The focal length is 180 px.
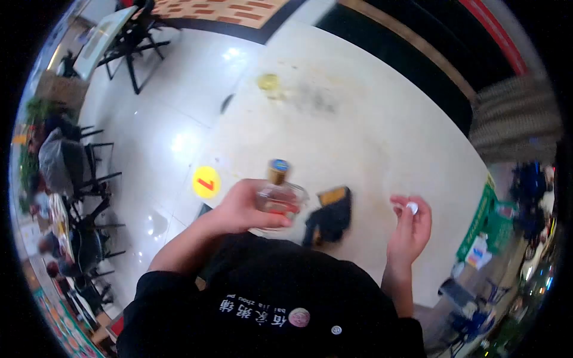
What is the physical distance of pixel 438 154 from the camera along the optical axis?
48.6 centimetres

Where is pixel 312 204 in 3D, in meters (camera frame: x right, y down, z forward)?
(0.069, 0.060, 0.505)

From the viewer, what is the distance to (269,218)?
23.8 cm

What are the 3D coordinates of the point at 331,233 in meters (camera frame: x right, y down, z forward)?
(0.119, 0.138, 0.479)

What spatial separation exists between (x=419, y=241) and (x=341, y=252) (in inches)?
11.26

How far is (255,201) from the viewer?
0.24m

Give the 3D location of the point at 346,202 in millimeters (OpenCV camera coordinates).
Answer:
(163, 56, 493)

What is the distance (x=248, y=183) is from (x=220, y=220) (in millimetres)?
66

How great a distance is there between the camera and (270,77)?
426 millimetres

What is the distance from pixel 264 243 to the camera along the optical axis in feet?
1.34

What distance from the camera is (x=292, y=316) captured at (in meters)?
0.15

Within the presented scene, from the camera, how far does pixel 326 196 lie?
0.50 meters

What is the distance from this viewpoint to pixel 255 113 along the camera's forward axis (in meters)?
1.18

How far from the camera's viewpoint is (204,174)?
523mm
